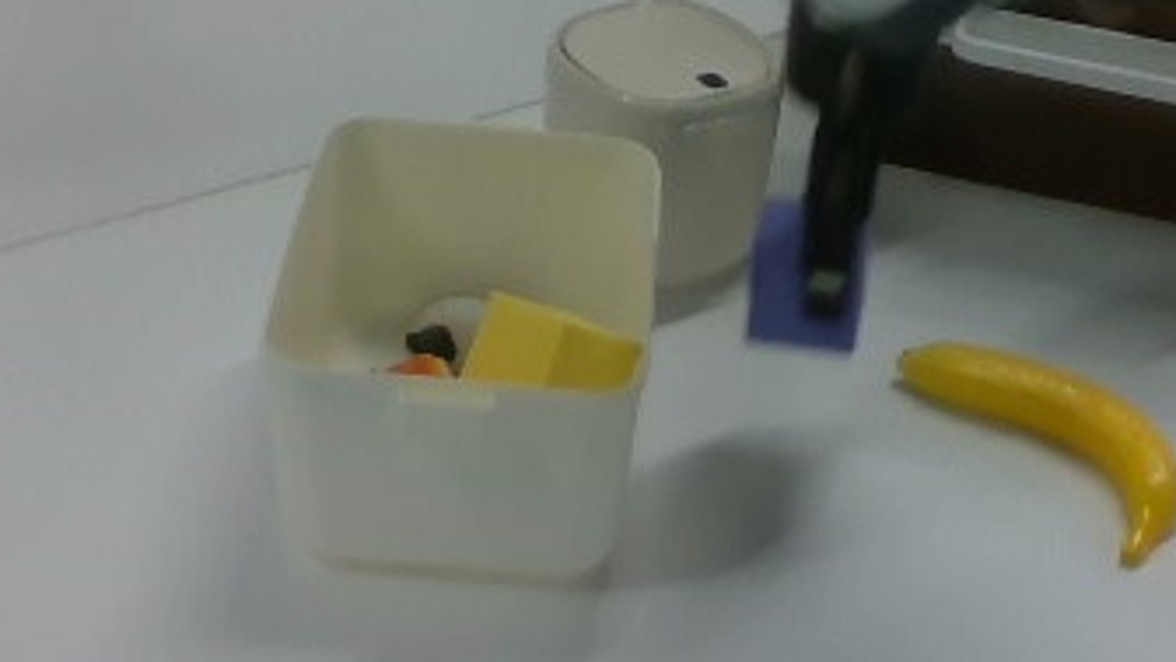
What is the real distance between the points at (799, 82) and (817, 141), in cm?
4.0
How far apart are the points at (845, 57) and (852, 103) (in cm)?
2.4
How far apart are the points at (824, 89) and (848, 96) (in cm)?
1.3
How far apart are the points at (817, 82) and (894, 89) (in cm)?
3.7
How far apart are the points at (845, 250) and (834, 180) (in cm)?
3.5
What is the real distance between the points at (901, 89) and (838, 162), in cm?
4.9
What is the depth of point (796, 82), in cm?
104.0
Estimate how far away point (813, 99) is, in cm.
103.4
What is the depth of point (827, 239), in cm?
103.9
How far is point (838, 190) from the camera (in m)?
1.027
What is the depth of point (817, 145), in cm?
106.5
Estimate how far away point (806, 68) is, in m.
1.030
